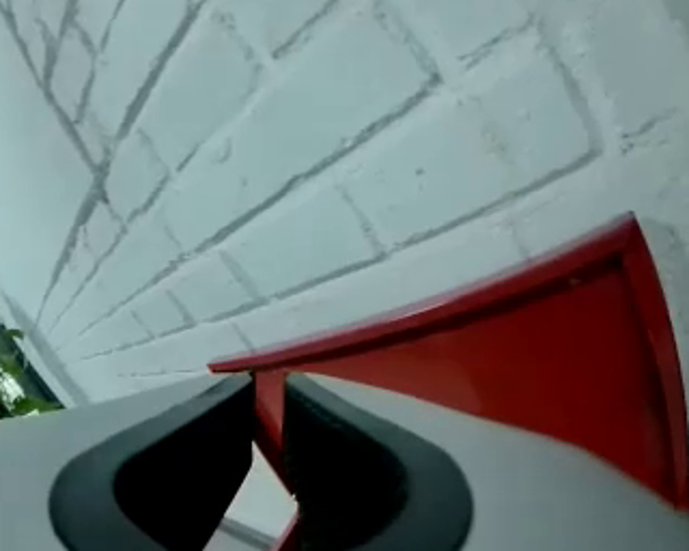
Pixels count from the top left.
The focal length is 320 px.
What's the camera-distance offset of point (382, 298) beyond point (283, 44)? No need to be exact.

~75 millimetres

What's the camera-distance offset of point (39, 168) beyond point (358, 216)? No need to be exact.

~109 millimetres

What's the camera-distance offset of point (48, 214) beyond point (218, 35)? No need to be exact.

~202 millimetres

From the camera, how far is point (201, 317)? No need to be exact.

~317 millimetres

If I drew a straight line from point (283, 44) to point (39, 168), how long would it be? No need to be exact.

~401 millimetres

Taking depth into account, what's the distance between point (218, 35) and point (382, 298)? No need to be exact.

~194 millimetres

